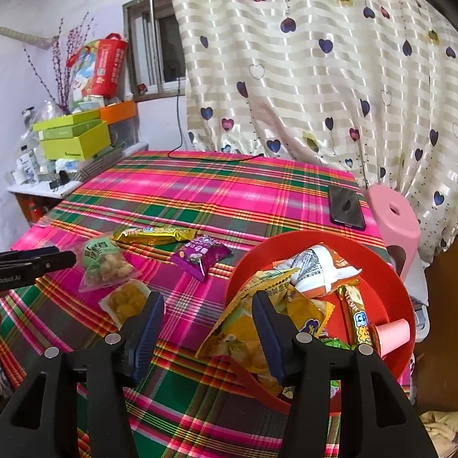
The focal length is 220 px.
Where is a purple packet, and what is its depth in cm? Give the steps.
Pixel: (196, 256)
Edge pixels: (185, 271), (215, 239)
Size in the image = √((215 − 185)² + (271 − 239)²) = 44 px
Real size ≈ 5.7 cm
Depth = focal length × real size ÷ size in the image = 220 × 5.7 ÷ 44 = 28.5 cm
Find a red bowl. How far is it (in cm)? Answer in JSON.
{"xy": [382, 290], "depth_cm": 20.6}
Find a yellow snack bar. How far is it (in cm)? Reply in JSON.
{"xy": [349, 293], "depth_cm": 20.3}
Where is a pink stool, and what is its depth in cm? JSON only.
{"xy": [388, 220], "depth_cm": 43.1}
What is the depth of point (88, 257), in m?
0.267
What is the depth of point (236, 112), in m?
0.663
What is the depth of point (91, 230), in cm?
38.3
